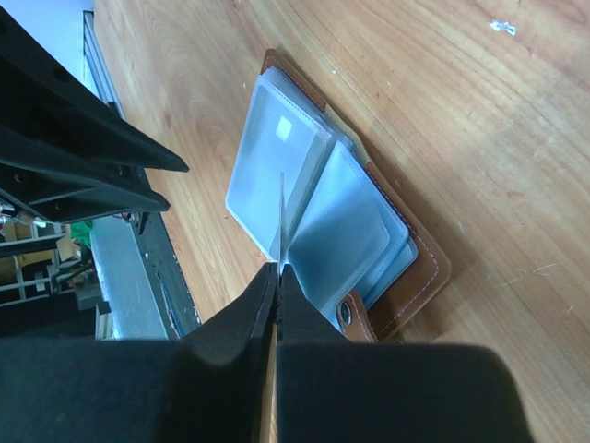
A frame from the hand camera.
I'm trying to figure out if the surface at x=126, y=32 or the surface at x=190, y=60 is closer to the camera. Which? Closer: the surface at x=190, y=60
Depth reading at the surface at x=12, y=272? About 434.2 cm from the camera.
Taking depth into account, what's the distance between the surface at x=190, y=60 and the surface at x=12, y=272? It comes to 508.2 cm.
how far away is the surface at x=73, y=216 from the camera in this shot Maybe 24.0 cm.
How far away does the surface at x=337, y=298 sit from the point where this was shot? Estimated at 16.7 cm.
